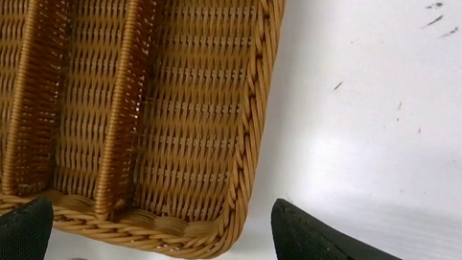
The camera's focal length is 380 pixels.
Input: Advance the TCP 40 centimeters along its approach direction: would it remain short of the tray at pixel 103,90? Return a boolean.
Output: false
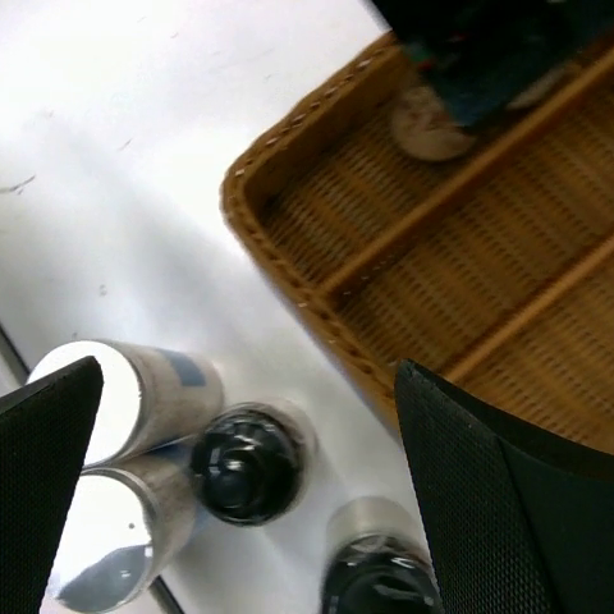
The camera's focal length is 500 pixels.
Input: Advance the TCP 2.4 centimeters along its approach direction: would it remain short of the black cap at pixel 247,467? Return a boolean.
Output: false
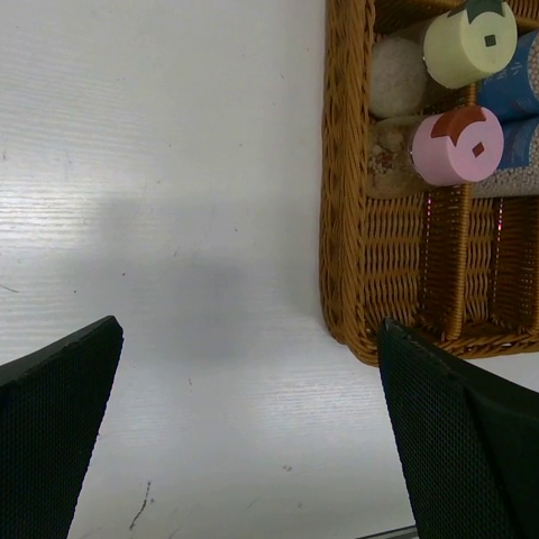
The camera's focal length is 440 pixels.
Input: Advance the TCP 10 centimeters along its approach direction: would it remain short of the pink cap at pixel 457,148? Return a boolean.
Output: true
